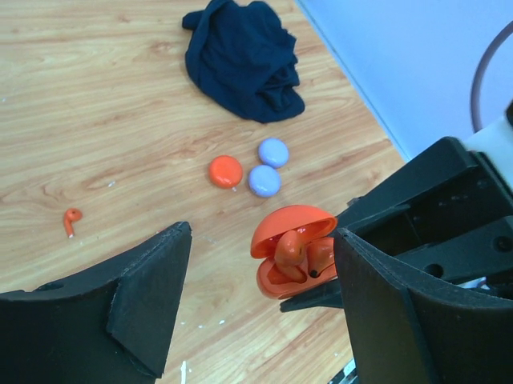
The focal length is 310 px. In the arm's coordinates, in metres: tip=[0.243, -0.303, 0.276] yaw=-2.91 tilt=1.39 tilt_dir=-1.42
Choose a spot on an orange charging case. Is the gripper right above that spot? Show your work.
Orange charging case: pixel (314, 223)
Where the gripper would land: (258, 235)
Error right in the picture ≈ 0.026 m
Error up in the picture ≈ 0.006 m
Picture right, in the arm's axes = (cos(yaw), sin(yaw)) = (cos(-2.91), sin(-2.91)) = (-0.973, -0.230)
Picture up, in the arm's axes = (-sin(yaw), cos(yaw)) = (0.230, -0.973)
Move = error right * picture right + error up * picture up = 0.026 * (-0.973, -0.230) + 0.006 * (0.230, -0.973) = (-0.024, -0.012) m
New position = tip + move = (0.243, -0.303) + (-0.024, -0.012) = (0.219, -0.315) m
Distance to move = sqrt((-0.024)^2 + (-0.012)^2) = 0.027 m
Lined up (within 0.02 m)? 0.027 >= 0.02, so no
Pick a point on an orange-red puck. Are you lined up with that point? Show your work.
Orange-red puck: pixel (225, 170)
Where the gripper would land: (258, 235)
Error right in the picture ≈ 0.039 m, ignoring height (the point only appears left of the landing spot because of the viewpoint)
Error up in the picture ≈ 0.185 m
Picture right, in the arm's axes = (cos(yaw), sin(yaw)) = (cos(-2.91), sin(-2.91)) = (-0.973, -0.230)
Picture up, in the arm's axes = (-sin(yaw), cos(yaw)) = (0.230, -0.973)
Move = error right * picture right + error up * picture up = 0.039 * (-0.973, -0.230) + 0.185 * (0.230, -0.973) = (0.005, -0.189) m
New position = tip + move = (0.243, -0.303) + (0.005, -0.189) = (0.248, -0.492) m
Distance to move = sqrt(0.005^2 + (-0.189)^2) = 0.189 m
Lined up (within 0.02 m)? 0.189 >= 0.02, so no
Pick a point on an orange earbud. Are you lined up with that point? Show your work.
Orange earbud: pixel (74, 215)
Where the gripper would land: (258, 235)
Error right in the picture ≈ -0.127 m
Error up in the picture ≈ 0.088 m
Picture right, in the arm's axes = (cos(yaw), sin(yaw)) = (cos(-2.91), sin(-2.91)) = (-0.973, -0.230)
Picture up, in the arm's axes = (-sin(yaw), cos(yaw)) = (0.230, -0.973)
Move = error right * picture right + error up * picture up = -0.127 * (-0.973, -0.230) + 0.088 * (0.230, -0.973) = (0.144, -0.056) m
New position = tip + move = (0.243, -0.303) + (0.144, -0.056) = (0.387, -0.359) m
Distance to move = sqrt(0.144^2 + (-0.056)^2) = 0.155 m
Lined up (within 0.02 m)? 0.155 >= 0.02, so no
